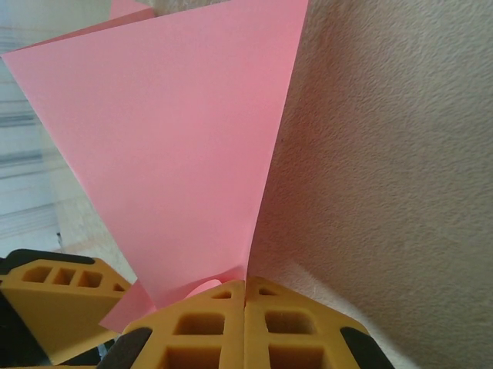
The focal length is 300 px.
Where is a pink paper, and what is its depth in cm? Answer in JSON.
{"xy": [159, 109], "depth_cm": 10.5}
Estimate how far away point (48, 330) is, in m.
0.145
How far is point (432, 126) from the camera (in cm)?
6.3
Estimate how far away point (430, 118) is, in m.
0.063
